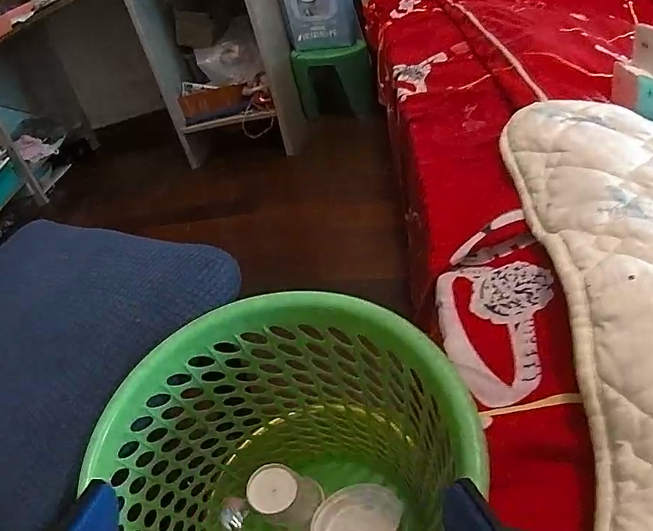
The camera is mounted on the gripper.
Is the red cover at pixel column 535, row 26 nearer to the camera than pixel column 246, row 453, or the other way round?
Pixel column 246, row 453, I think.
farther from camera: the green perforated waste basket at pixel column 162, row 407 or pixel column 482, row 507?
The green perforated waste basket at pixel column 162, row 407, I'd say.
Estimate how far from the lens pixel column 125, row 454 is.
The camera is 29.8 centimetres from pixel column 125, row 454.
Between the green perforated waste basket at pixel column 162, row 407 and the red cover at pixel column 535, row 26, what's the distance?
I'd say 77.8 centimetres.
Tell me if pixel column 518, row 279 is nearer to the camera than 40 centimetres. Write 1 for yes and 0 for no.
1
